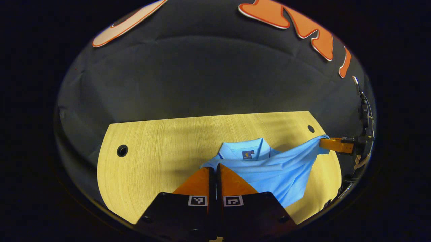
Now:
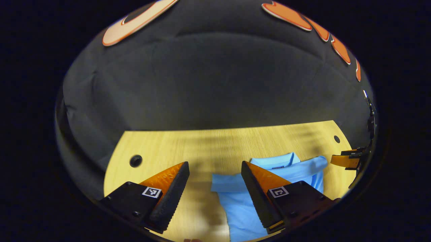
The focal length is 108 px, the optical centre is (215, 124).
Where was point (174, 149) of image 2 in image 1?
[156, 137]
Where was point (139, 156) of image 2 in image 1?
[125, 146]
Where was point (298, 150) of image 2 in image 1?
[268, 137]
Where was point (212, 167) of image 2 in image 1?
[189, 152]
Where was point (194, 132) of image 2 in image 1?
[172, 121]
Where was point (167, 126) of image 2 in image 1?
[148, 117]
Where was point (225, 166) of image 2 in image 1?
[200, 152]
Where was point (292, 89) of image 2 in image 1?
[261, 82]
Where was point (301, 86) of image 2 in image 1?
[271, 79]
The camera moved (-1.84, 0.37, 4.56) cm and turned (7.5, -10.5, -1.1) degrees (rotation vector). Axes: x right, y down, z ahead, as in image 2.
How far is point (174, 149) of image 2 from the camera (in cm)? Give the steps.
Same point in image 1: (156, 137)
Lens distortion: too large to triangulate
Depth by eye ≈ 33.2 cm
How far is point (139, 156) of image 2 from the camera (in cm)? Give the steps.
Same point in image 1: (125, 146)
Lens distortion: too large to triangulate
Depth by eye ≈ 29.8 cm
